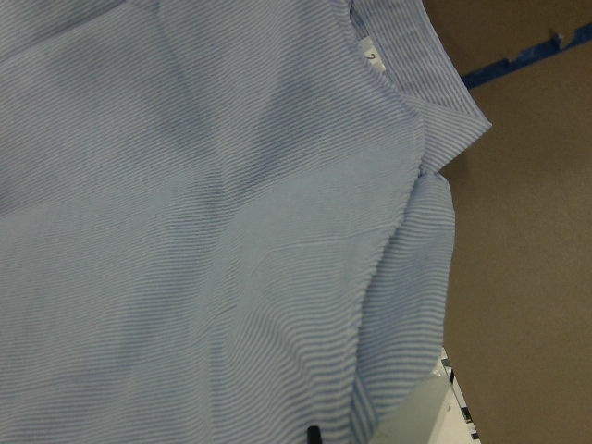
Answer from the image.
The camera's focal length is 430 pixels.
From the spot at pixel (376, 331), how far is the spot at pixel (388, 322), in mm?
=> about 7 millimeters
Estimate the distance from the camera to the spot at pixel (209, 73). In mm, please.
=> about 283 millimeters
Pick the farther one: the spot at pixel (376, 331) or the spot at pixel (214, 169).
=> the spot at pixel (214, 169)
Which is closest to the camera between the spot at pixel (125, 26) and the spot at pixel (388, 322)?
=> the spot at pixel (388, 322)
Estimate depth: the spot at pixel (515, 275). In mm, please.
=> about 325 millimeters
The spot at pixel (395, 238) is how far from the camera, in mm?
=> about 203 millimeters
